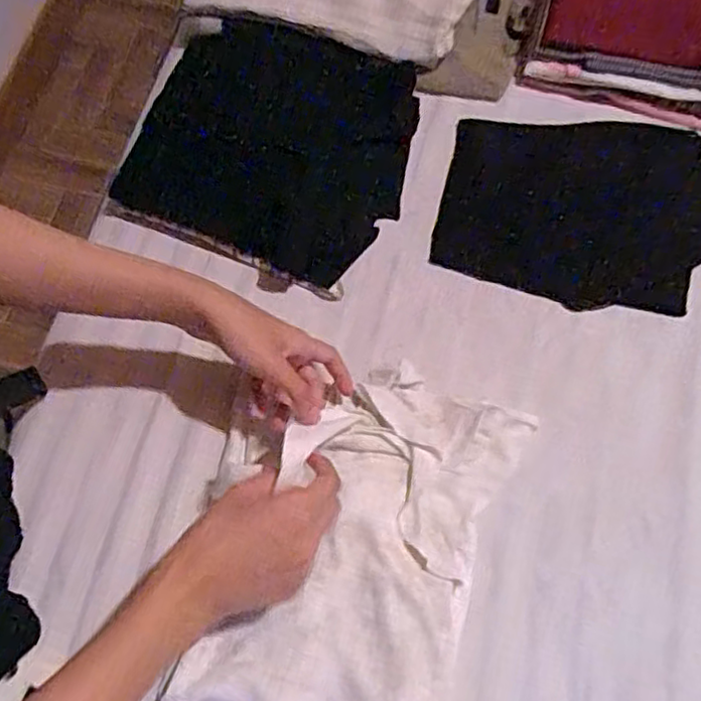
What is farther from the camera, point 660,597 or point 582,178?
point 582,178

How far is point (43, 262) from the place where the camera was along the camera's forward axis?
40.5cm

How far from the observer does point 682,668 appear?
20.56 inches

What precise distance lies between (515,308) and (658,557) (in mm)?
224

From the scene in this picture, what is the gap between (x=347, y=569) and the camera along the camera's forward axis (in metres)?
0.486

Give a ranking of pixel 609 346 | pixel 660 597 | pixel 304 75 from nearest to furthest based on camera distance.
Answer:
pixel 660 597, pixel 609 346, pixel 304 75

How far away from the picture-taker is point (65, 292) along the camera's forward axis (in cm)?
41.7

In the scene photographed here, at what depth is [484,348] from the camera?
581 mm

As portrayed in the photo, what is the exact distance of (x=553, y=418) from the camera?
56.7cm

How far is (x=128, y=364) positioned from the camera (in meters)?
0.558

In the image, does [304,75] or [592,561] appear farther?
[304,75]

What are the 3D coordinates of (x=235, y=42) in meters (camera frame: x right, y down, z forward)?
(-0.117, -0.308, 0.661)

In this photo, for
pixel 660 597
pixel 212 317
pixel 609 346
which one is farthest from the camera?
pixel 609 346

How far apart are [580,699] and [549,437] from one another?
7.46 inches

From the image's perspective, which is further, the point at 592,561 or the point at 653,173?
the point at 653,173

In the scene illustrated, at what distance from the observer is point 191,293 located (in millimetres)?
436

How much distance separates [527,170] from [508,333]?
0.541ft

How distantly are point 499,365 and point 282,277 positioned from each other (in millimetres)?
201

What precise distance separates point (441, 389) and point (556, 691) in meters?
0.234

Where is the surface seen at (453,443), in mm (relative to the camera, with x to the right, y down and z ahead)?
(77, 71, 527)

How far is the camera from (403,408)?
0.540 m

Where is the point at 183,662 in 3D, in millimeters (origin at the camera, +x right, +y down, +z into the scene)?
(-117, 217, 459)

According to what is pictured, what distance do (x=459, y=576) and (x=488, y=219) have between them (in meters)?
0.316
